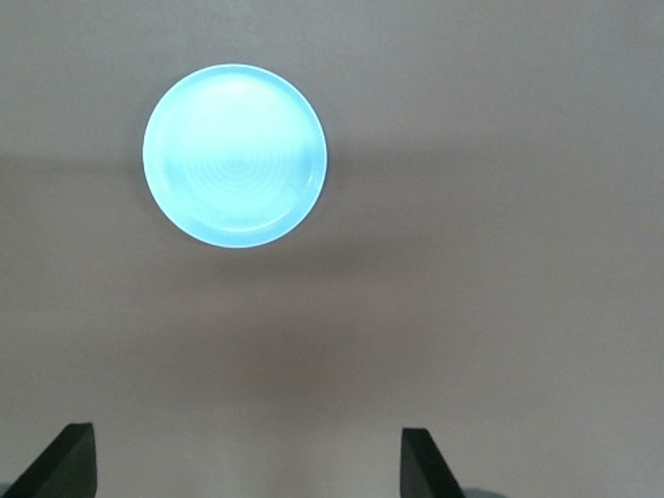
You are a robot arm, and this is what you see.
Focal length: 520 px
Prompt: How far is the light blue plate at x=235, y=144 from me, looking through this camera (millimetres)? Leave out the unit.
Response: 539

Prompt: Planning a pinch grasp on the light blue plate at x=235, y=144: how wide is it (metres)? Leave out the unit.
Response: 0.187

